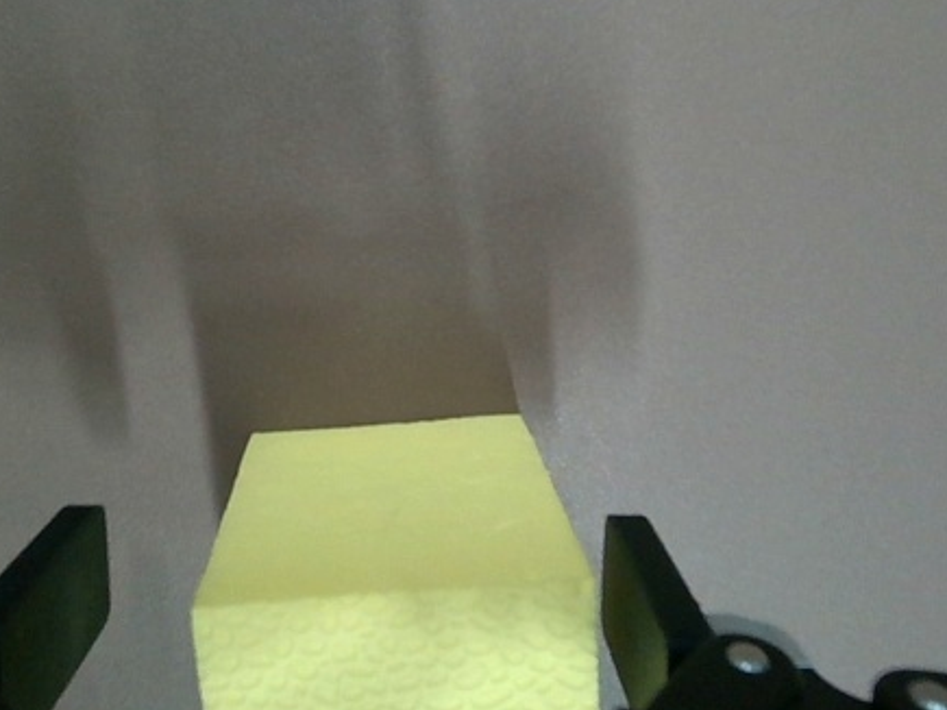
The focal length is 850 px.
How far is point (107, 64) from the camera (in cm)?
16.9
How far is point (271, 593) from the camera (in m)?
0.12
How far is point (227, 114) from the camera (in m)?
0.17
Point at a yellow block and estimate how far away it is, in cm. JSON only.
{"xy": [395, 597], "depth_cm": 12.1}
